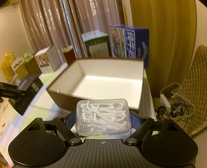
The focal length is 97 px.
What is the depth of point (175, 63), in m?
0.57
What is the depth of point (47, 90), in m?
0.33
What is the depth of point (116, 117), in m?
0.12
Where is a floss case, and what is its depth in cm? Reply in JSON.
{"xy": [103, 116], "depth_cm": 12.4}
